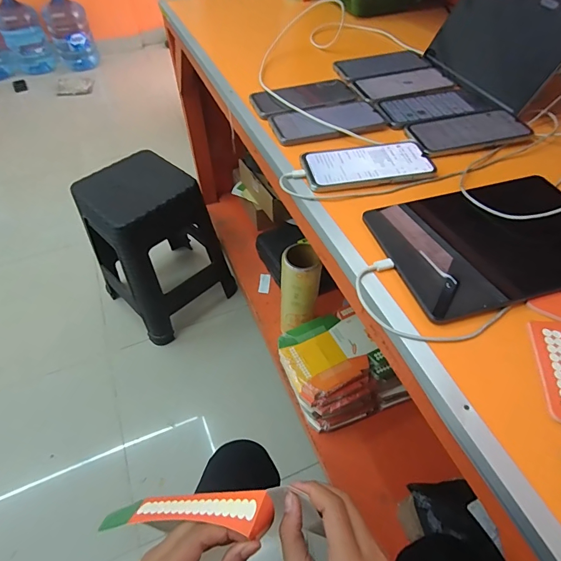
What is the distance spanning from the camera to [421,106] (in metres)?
0.62

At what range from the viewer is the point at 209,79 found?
2.444ft

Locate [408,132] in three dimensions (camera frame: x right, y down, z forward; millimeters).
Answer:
(193, -223, 573)

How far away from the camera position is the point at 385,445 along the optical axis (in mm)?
928

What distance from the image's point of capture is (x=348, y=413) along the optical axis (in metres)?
0.95

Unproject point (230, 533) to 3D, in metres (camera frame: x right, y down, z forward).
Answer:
(-0.037, 0.185, 0.277)

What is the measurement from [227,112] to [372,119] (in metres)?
0.27

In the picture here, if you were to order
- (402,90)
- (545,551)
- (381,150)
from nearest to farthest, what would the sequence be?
(545,551) < (381,150) < (402,90)

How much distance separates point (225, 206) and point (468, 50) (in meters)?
1.01

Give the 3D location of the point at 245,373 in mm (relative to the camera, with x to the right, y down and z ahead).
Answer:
(-131, 345, 1414)

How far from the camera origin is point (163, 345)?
1.36m

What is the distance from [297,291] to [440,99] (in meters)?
0.50

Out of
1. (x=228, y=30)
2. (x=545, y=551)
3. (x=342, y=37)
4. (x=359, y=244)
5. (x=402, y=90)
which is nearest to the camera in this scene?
(x=545, y=551)

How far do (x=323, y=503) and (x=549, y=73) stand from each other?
65.9 centimetres

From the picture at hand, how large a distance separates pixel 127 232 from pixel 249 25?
0.67 m

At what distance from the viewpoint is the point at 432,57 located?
28.32 inches

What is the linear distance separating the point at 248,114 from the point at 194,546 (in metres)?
0.57

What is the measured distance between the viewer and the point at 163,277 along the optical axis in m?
1.62

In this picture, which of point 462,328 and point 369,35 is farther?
point 369,35

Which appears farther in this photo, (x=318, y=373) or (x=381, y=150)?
(x=318, y=373)

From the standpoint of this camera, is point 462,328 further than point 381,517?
No

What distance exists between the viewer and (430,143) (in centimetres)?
55.0

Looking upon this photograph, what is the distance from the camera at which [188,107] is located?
3.934 ft
